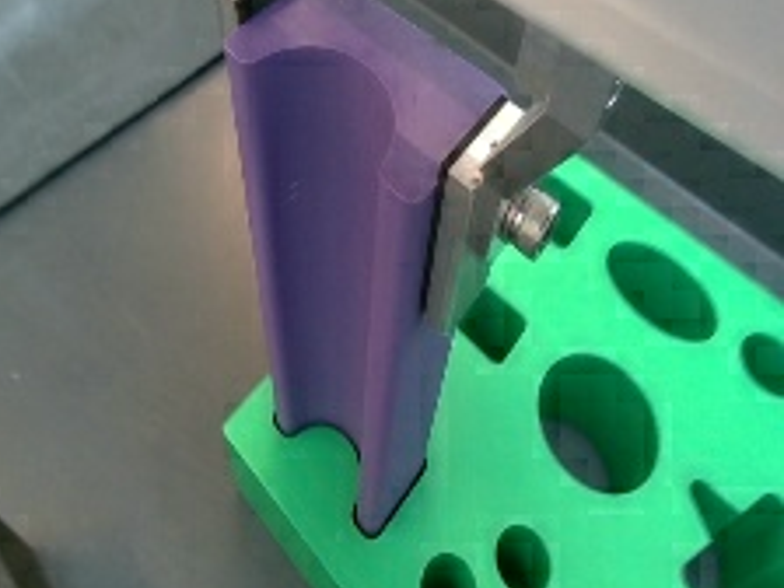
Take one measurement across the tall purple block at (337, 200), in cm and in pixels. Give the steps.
Real span ≈ 13.9 cm
Opposite edges: (290, 430), (378, 5)
Apparent span = √((378 - 290)² + (430 - 5)²) = 434 px
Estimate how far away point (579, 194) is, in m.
0.300
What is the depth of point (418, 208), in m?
0.102
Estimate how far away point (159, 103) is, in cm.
41.0
